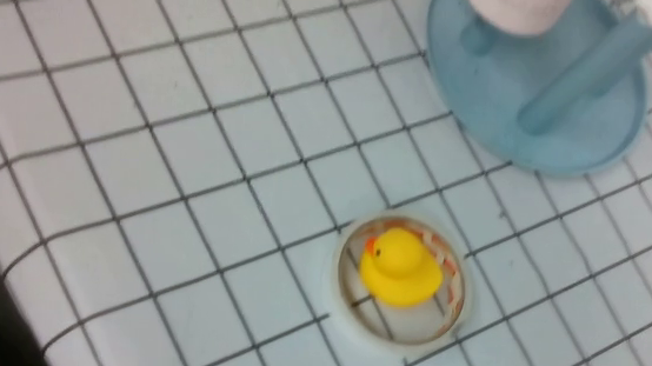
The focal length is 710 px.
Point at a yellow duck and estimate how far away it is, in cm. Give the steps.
Position in the image: (400, 272)
Edges: (376, 237), (420, 303)
Size in pixels = sqrt((420 - 376)^2 + (303 - 237)^2) = 79 px
Actual size: about 4.8 cm
Distance = focal length * actual size / size in pixels = 710 * 4.8 / 79 = 43.1 cm
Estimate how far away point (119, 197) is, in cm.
40.2
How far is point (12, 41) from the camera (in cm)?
40.7
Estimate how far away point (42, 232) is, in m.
0.385
